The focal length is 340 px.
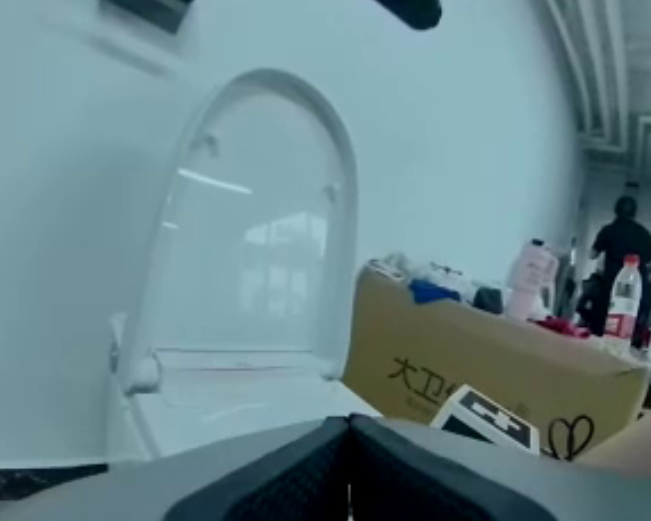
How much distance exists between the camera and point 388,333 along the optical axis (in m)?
0.95

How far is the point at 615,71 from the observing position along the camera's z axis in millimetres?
1861

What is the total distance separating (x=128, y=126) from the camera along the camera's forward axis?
544mm

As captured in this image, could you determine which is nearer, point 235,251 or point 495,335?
point 235,251

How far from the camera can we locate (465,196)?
1424mm

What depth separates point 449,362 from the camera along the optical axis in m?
0.81

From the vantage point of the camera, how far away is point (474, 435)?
176mm

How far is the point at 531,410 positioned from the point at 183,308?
72.9 centimetres

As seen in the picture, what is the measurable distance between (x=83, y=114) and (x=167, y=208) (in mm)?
276

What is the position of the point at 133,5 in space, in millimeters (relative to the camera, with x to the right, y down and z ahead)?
(-338, -441, 473)

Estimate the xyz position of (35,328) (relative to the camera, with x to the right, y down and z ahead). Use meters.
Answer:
(-0.516, 0.125, 0.508)

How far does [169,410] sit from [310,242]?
37.2 cm

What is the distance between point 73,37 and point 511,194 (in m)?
2.01

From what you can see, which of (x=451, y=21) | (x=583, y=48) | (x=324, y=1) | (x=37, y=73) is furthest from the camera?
(x=583, y=48)

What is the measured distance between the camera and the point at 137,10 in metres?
0.48

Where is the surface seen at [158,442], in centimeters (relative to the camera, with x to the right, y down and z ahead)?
(-18.2, 19.9, 33.2)

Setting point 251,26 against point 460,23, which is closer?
point 251,26

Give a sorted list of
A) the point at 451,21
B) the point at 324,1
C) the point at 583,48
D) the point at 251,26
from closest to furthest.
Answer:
the point at 251,26 < the point at 324,1 < the point at 451,21 < the point at 583,48

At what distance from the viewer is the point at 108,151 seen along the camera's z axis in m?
0.53

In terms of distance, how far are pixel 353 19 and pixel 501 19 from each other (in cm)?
109.8

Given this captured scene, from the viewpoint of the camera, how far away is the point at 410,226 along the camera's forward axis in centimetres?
118.8

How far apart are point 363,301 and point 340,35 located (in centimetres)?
75.1

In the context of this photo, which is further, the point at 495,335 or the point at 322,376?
the point at 495,335
